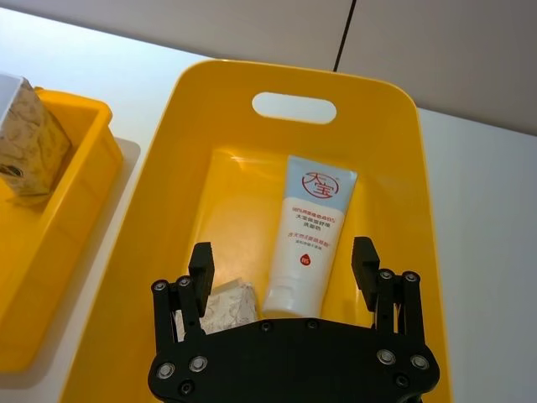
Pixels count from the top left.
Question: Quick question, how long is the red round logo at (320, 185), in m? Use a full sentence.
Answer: The longest visible dimension of the red round logo at (320, 185) is 0.039 m.

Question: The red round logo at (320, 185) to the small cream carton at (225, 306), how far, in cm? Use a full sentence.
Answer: From the red round logo at (320, 185) to the small cream carton at (225, 306) it is 15.5 cm.

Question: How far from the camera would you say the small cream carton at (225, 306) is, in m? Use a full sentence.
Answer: The small cream carton at (225, 306) sits 0.287 m from the camera.

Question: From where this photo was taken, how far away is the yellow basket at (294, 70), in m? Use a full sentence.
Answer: Relative to the camera, the yellow basket at (294, 70) sits at a depth of 0.267 m.

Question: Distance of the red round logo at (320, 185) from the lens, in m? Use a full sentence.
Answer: The range from the camera to the red round logo at (320, 185) is 0.348 m.

